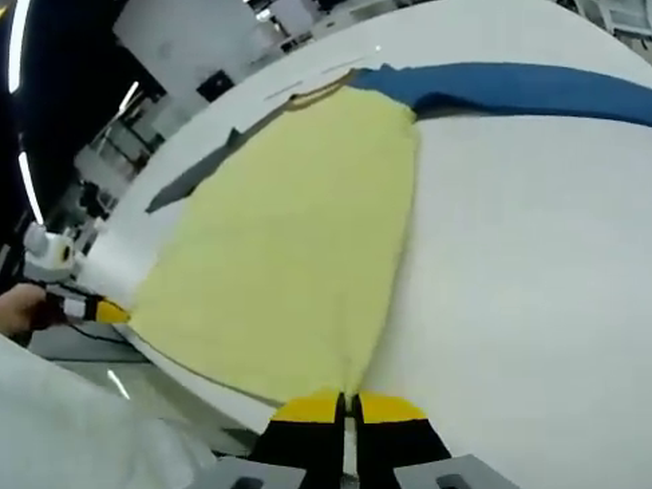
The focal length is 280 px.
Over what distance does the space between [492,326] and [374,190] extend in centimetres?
12.2

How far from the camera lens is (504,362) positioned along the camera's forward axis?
3.78 inches

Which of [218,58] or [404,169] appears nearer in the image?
[404,169]

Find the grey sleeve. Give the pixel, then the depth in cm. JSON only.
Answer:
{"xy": [200, 168], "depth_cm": 53.2}

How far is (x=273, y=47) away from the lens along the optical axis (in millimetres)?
2211

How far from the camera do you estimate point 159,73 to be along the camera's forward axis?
260.3cm

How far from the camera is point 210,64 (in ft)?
8.367

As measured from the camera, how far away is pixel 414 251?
6.15 inches

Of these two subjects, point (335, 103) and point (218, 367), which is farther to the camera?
point (335, 103)

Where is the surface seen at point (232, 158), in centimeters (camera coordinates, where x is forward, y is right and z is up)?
(43.3, -15.4, 14.1)

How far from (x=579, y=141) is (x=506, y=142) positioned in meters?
0.059

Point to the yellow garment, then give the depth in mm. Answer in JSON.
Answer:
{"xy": [287, 255], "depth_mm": 205}

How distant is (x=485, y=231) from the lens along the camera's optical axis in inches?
5.44

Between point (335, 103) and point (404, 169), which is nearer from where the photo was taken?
point (404, 169)

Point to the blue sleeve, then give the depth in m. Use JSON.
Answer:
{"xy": [541, 87], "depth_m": 0.175}

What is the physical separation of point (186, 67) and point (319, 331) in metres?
3.613

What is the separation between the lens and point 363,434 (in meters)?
0.072

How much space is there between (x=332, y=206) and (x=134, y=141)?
550.1cm

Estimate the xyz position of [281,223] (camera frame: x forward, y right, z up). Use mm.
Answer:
(234, -37, 18)

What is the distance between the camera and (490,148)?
6.69 inches
